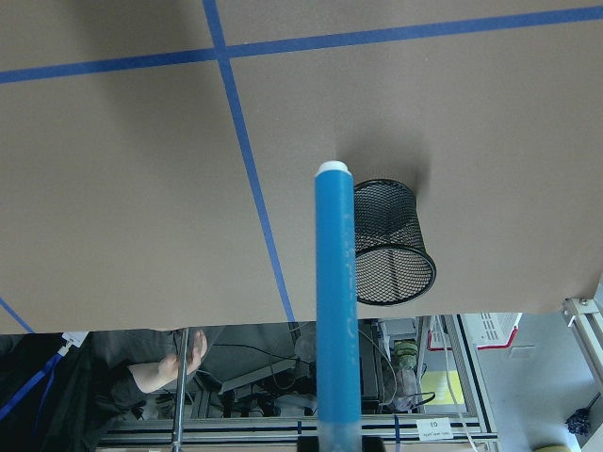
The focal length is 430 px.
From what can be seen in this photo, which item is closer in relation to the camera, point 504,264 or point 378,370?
point 504,264

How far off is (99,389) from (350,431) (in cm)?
107.9

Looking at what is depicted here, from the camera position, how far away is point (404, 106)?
38.8 centimetres

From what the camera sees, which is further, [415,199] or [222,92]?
[415,199]

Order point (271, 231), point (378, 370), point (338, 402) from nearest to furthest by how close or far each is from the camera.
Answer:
point (338, 402) < point (271, 231) < point (378, 370)

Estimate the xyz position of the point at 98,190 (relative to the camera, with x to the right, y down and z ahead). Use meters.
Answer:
(-0.218, -0.036, 0.467)

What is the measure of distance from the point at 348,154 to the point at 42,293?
476mm

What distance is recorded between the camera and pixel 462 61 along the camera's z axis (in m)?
0.36

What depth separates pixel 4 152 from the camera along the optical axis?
433 millimetres

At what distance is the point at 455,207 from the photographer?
473 mm

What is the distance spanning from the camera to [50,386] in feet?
2.99

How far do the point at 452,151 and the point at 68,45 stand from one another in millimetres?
352

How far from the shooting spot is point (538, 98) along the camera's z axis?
37.7 centimetres

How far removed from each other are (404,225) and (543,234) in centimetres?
19.8

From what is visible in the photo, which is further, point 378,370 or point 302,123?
point 378,370

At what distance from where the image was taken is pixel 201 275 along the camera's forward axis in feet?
1.87

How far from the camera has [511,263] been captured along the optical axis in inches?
21.04

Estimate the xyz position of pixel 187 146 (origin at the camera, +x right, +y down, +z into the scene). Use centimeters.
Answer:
(-11.1, -7.6, 42.3)

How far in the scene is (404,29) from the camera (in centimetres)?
33.9

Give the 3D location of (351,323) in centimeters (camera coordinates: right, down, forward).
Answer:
(1.6, 3.2, 14.2)

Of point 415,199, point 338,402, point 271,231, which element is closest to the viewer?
point 338,402

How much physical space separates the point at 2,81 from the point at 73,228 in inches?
7.30

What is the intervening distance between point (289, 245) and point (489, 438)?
855 mm
